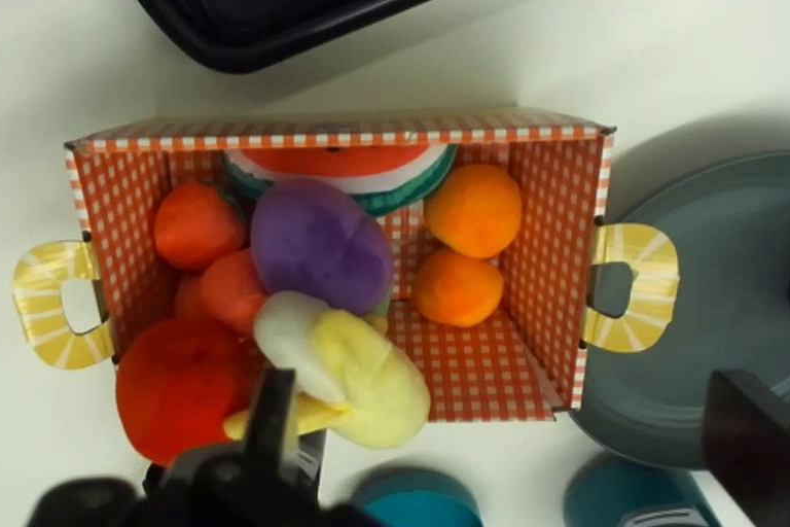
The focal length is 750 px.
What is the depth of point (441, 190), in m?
0.440
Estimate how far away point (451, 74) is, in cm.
43.8
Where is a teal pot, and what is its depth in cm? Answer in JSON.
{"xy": [620, 513], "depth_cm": 54.5}
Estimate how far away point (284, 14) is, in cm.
41.1
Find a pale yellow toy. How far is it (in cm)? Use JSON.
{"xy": [373, 385], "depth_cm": 36.9}
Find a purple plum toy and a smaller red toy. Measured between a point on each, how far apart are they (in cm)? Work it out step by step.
Purple plum toy: at (321, 246), depth ≈ 37.2 cm
Smaller red toy: at (196, 226), depth ≈ 42.2 cm
Gap across the image ≈ 7.3 cm
Depth gap = 42.2 - 37.2 = 5.0 cm
Straight-line distance = √(gap across the image² + depth gap²) = √(7.3² + 5.0²) = 8.8 cm
